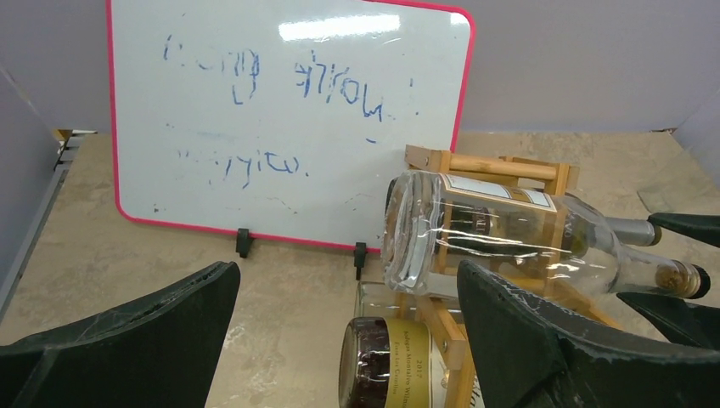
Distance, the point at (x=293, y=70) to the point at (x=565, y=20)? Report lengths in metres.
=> 0.413
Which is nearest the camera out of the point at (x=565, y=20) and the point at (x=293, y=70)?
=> point at (x=293, y=70)
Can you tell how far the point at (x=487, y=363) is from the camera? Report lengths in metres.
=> 0.113
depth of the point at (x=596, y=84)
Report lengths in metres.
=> 0.642
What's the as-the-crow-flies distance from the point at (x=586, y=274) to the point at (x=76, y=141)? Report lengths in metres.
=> 0.701
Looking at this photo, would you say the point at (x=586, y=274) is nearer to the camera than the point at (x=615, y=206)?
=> yes
